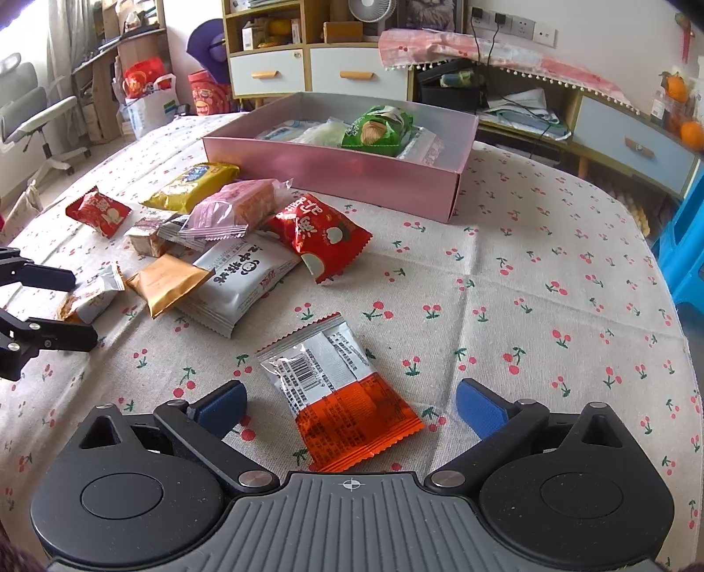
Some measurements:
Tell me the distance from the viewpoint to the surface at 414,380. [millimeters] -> about 157 mm
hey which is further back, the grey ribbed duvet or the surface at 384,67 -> I can't see the grey ribbed duvet here.
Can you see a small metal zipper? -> no
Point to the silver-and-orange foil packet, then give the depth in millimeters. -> 339,388, 142 mm
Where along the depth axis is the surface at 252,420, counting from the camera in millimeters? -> about 141 mm
